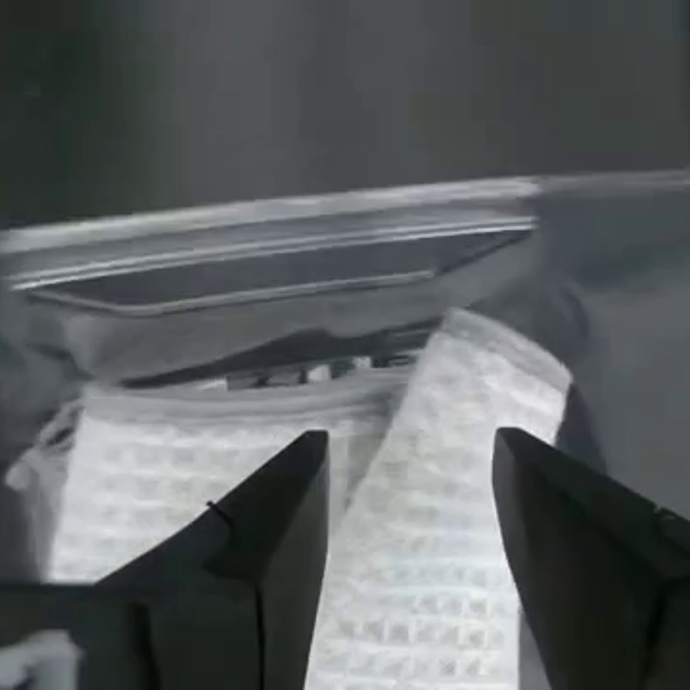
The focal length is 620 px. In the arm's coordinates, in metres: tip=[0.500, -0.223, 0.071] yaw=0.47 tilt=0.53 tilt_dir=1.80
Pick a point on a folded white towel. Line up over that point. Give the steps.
Folded white towel: pixel (447, 478)
Where the gripper would land: (381, 451)
Error right in the image ≈ 0.014 m
Error up in the image ≈ -0.005 m
Image right, in the arm's axes = (cos(yaw), sin(yaw)) = (cos(0.47), sin(0.47)) = (0.892, 0.453)
Image up, in the arm's axes = (-sin(yaw), cos(yaw)) = (-0.453, 0.892)
Move = error right · image right + error up · image up = 0.014 · (0.892, 0.453) + (-0.005) · (-0.453, 0.892) = (0.015, 0.002) m
New position = tip + move = (0.500, -0.223) + (0.015, 0.002) = (0.515, -0.221) m
Distance to move = √(0.015² + 0.002²) = 0.015 m
Already lined up (within 0.02 m)? 0.015 < 0.02, so yes
